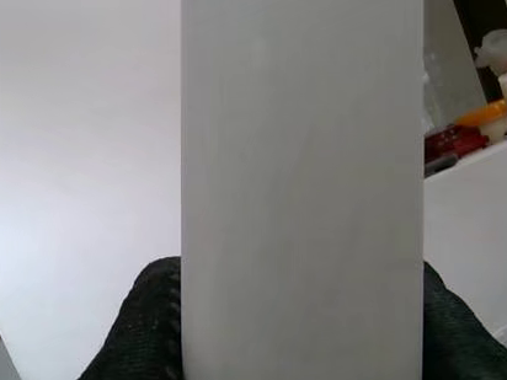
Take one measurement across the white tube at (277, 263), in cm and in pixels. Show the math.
Actual size: about 3.0 cm
Endpoints: (182, 263), (421, 263)
Size in the image = 421 - 182 = 239 px
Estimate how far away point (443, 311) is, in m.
0.07
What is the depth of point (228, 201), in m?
0.06
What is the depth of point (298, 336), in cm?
5.7
